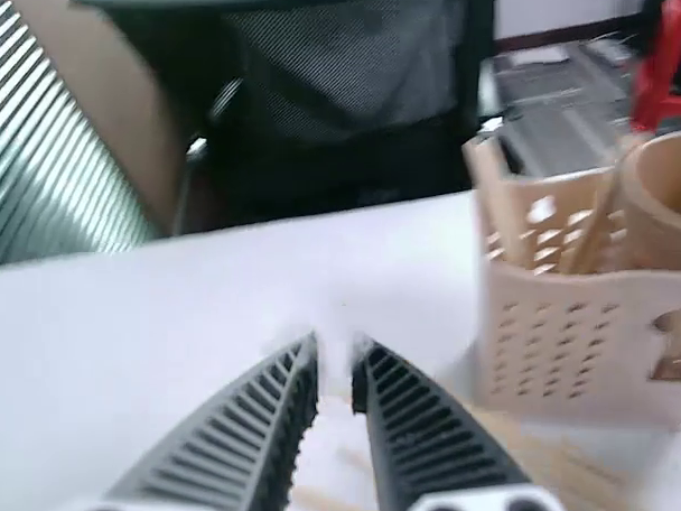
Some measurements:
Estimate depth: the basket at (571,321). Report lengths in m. The camera is separated from the basket at (571,321) by 0.267 m.
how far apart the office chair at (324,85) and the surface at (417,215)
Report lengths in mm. The Euclidean distance from the office chair at (324,85) to the surface at (417,215) measures 312 mm.
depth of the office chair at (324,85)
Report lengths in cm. The distance between the lens and the office chair at (324,85) is 72.5 cm.
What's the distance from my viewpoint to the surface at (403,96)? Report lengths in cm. The surface at (403,96) appears at a camera distance of 74.0 cm.
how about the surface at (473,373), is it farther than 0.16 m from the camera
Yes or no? Yes.
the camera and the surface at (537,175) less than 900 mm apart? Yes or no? No.
